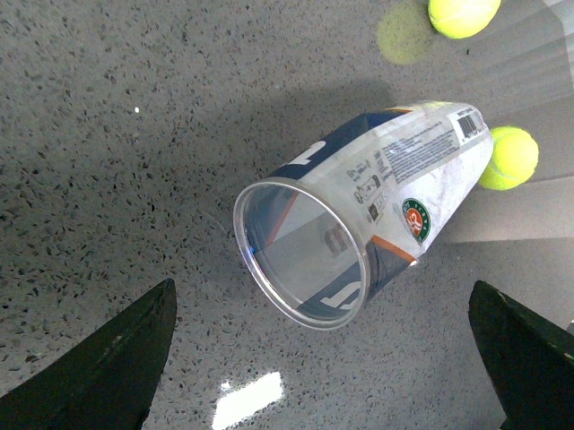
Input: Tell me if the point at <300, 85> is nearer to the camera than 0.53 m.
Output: Yep.
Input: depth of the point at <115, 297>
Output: 0.149 m.
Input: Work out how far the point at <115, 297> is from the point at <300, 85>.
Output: 0.172 m.
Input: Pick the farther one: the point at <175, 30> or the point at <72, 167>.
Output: The point at <175, 30>.
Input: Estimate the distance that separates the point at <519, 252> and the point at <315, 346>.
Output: 0.397 m.
